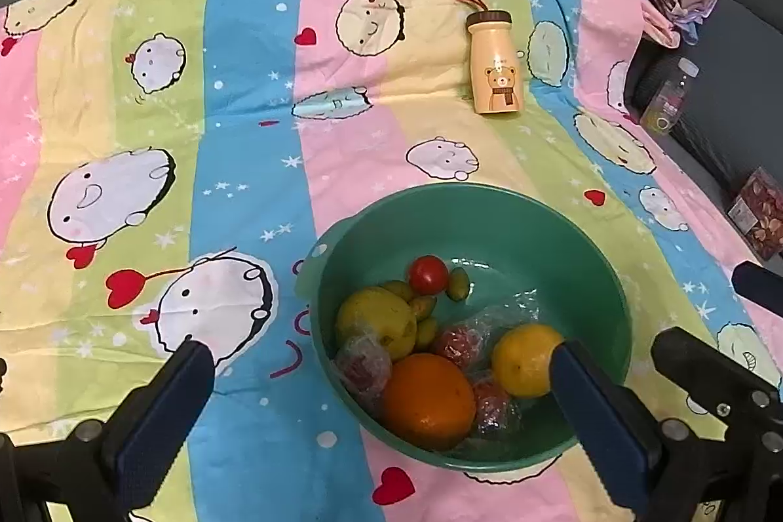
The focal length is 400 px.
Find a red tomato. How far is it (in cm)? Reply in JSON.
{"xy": [426, 275], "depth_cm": 31.2}
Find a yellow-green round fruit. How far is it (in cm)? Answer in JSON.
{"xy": [372, 308], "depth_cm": 25.4}
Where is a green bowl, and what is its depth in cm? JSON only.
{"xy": [514, 246], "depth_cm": 31.8}
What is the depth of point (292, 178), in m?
0.402
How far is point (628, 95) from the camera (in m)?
0.675
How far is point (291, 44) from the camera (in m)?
0.453
